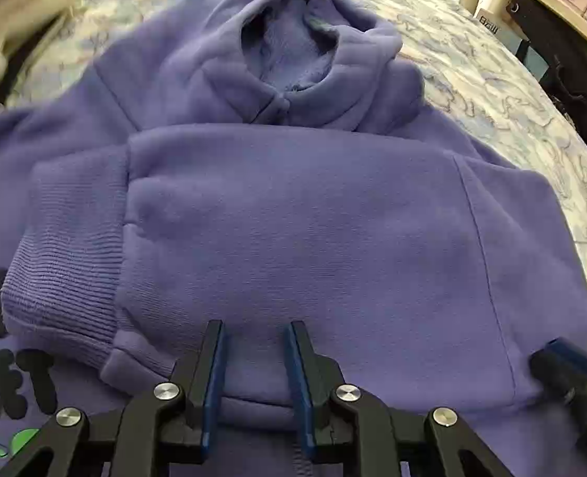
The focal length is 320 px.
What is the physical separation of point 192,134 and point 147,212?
0.043 m

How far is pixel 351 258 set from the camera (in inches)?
5.16

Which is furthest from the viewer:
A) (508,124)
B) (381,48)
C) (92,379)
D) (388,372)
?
(508,124)

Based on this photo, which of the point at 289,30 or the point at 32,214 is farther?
the point at 289,30

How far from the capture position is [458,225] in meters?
0.157

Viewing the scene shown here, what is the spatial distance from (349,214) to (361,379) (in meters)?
0.068

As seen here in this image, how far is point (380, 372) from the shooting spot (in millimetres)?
116

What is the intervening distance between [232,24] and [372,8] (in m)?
0.318

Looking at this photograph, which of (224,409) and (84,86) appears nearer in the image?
(224,409)

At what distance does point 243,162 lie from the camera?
5.29 inches

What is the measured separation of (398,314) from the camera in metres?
0.129

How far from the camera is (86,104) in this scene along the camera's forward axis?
141 mm

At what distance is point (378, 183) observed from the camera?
0.147 metres

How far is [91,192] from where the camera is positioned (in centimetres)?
11.7

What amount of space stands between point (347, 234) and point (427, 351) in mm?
62

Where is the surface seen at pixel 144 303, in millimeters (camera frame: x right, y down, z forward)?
(-52, 23, 102)

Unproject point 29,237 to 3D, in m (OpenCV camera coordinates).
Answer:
(-0.109, -0.002, 0.101)

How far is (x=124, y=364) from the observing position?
0.093 meters

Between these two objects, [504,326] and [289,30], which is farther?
[289,30]

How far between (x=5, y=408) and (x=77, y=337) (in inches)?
1.94

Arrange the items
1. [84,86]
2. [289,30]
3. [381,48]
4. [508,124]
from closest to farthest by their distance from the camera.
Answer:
[84,86], [381,48], [289,30], [508,124]

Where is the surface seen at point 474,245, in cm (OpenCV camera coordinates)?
(10.1, 0.3, 15.8)

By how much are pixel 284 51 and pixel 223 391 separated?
221 millimetres
